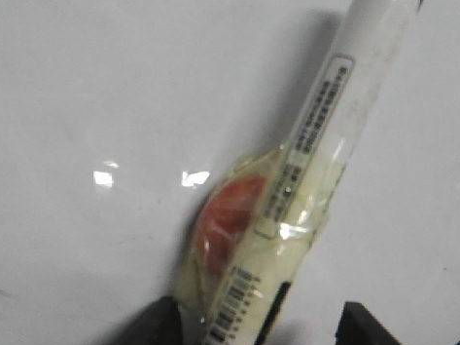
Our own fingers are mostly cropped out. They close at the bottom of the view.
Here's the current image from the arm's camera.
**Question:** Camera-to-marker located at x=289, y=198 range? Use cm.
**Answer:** It's about 10.0 centimeters away.

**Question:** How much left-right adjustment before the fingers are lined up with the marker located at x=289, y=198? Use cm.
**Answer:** It comes to 0.7 centimeters to the right.

